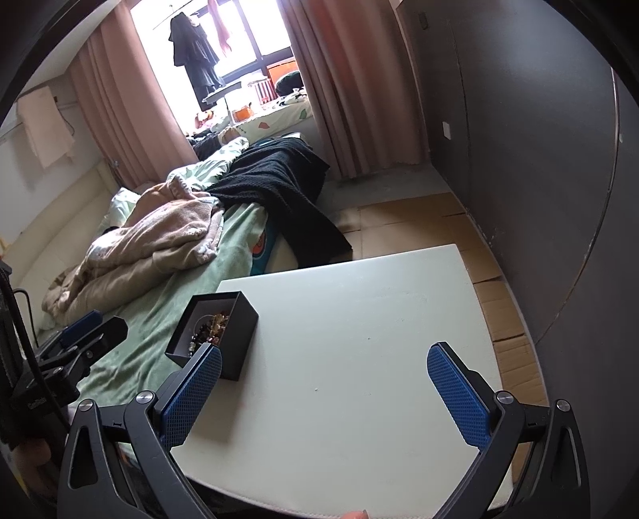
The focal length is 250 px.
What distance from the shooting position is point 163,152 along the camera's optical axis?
149.0 centimetres

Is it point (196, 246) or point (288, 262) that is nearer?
point (196, 246)

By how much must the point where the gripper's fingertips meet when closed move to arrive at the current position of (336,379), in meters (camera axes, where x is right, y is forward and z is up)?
(0.015, 0.134, -0.083)

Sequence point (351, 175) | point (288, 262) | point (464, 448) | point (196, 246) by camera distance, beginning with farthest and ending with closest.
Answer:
point (351, 175) > point (288, 262) > point (196, 246) > point (464, 448)

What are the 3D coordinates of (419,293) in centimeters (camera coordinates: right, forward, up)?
(12.8, 30.9, -2.4)

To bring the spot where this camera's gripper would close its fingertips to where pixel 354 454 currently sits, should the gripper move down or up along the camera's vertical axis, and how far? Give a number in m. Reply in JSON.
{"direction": "down", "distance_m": 0.140}

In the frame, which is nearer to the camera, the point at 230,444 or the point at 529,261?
the point at 230,444

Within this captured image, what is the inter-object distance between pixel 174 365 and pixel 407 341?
0.37 metres

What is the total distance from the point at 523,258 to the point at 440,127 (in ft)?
2.93

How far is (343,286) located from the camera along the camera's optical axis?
1.188ft

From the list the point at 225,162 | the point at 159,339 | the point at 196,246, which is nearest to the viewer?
the point at 159,339

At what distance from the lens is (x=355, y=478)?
17.5 centimetres

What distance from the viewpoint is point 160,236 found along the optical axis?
1.802ft

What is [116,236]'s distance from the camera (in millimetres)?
641

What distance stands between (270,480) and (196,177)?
129.6 centimetres

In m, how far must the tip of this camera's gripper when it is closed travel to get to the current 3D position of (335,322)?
0.20

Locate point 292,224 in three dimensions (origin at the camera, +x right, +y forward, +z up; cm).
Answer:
(-10.5, 85.0, 17.8)

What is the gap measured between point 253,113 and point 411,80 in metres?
1.27

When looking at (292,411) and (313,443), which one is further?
(292,411)

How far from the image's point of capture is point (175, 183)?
0.68 metres

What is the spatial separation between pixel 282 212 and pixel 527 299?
2.826ft

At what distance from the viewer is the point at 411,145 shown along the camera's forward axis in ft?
4.45

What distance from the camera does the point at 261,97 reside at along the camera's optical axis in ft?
6.08

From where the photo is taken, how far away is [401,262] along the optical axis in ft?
1.17

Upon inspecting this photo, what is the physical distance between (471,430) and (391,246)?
103.8cm

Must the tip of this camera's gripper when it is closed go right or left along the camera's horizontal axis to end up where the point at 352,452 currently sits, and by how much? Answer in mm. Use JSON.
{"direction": "right", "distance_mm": 28}

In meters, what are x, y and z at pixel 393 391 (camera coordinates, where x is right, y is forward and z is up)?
(0.075, 0.232, -0.123)
